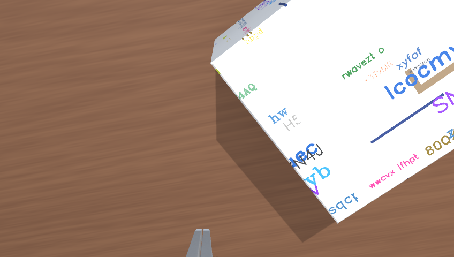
quick one: wrist camera frame, up or down for the fingers to point at the box at (347, 89) Answer: Up
Calculate the tool-frame translation, excluding approach, that aligns the gripper with the spot at pixel (185, 87). Report lengths in millimeters. Answer: Left by 22 mm; up by 20 mm
Are the gripper fingertips closer than 100 mm to the spot at pixel (431, 202)? (yes/no) Answer: No
Are the gripper fingertips closer than 50 mm to the spot at pixel (385, 45)? (yes/no) Answer: No
Would lining up on the box at (347, 89) mean heading right? (yes/no) Answer: Yes
